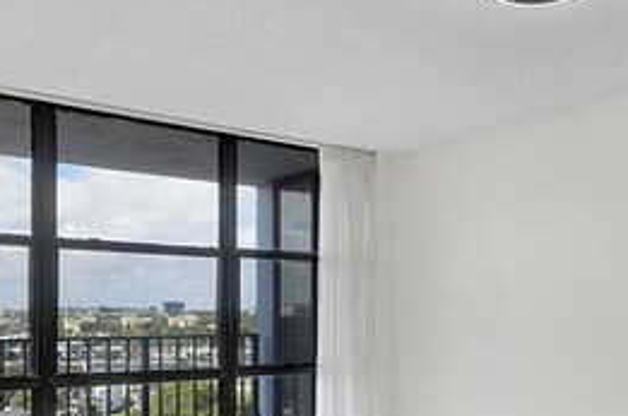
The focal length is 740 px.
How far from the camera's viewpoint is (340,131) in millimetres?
4773

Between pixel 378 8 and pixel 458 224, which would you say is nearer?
pixel 378 8

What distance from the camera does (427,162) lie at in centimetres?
522

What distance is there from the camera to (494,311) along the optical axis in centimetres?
455

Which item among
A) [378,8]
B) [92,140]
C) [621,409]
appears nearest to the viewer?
[378,8]

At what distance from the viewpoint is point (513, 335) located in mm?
4400

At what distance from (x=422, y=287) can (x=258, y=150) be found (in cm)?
145

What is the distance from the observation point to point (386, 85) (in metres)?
3.84

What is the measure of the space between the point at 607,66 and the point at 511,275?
1444 mm

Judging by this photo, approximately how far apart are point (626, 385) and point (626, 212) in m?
0.91

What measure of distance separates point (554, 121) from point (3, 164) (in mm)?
3051

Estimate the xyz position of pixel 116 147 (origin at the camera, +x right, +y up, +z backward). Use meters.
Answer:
(-1.13, 0.33, -4.51)

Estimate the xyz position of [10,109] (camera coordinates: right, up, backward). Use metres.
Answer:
(-1.59, 0.50, -4.17)

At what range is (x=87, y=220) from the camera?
4.34 m

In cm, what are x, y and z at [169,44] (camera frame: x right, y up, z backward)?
(-60, 67, -333)

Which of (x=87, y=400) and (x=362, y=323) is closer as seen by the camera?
(x=87, y=400)

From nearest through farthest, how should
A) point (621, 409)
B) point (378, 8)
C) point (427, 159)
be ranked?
point (378, 8), point (621, 409), point (427, 159)

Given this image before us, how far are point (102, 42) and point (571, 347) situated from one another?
2.85 m

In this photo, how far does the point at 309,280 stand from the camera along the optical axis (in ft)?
17.0

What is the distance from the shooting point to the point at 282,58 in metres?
3.47

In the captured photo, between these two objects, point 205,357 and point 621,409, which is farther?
point 205,357

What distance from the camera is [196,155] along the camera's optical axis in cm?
478

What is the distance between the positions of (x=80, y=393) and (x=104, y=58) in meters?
1.90
